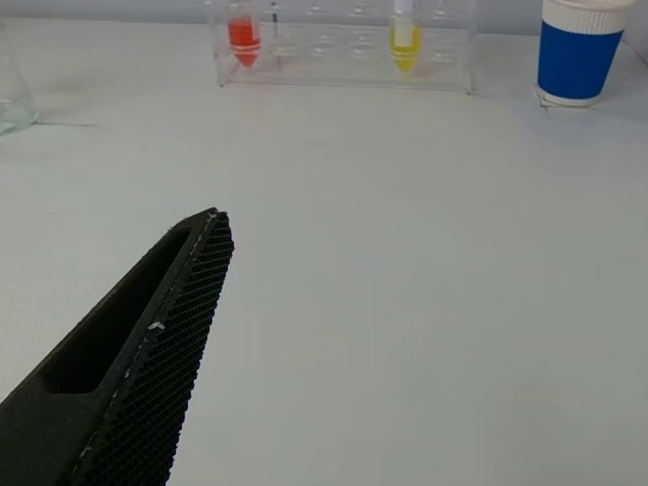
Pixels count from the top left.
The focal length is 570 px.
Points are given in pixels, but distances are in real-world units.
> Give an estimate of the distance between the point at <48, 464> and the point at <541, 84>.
51.0 cm
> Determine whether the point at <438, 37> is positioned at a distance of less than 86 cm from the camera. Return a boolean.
True
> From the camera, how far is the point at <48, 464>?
7.1 cm
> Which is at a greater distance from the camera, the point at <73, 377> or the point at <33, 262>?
The point at <33, 262>
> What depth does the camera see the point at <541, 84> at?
49.3 cm
